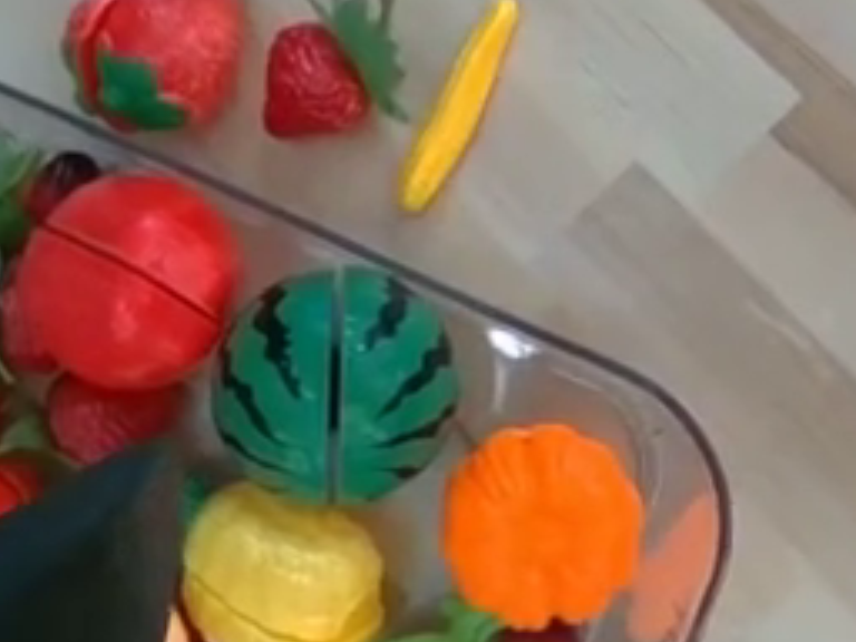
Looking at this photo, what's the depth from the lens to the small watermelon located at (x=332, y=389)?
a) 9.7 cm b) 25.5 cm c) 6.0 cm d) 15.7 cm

b

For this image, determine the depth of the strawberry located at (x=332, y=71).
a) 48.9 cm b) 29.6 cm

b

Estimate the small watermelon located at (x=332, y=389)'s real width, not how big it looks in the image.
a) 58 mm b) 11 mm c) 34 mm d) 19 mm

a

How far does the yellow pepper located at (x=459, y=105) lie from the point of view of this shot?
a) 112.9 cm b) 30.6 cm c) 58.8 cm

b

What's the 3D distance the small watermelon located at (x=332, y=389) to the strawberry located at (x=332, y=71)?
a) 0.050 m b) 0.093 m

b

